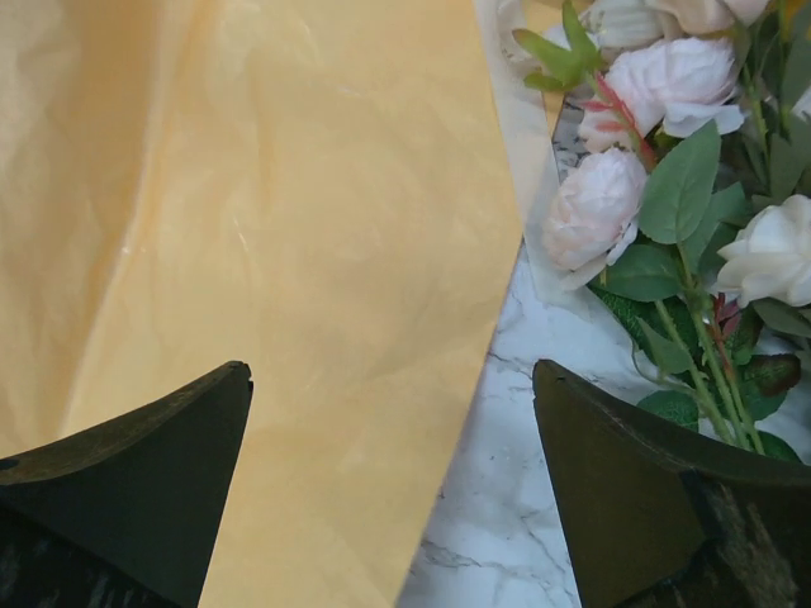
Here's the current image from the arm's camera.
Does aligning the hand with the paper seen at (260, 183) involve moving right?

Nope.

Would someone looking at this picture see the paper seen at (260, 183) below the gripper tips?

Nope.

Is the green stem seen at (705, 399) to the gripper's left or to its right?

Right.

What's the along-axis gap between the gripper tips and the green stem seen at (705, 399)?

About 1.5 in.

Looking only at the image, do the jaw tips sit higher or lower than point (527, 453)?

Higher.

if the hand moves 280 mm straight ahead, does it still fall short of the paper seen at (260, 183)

Nope.

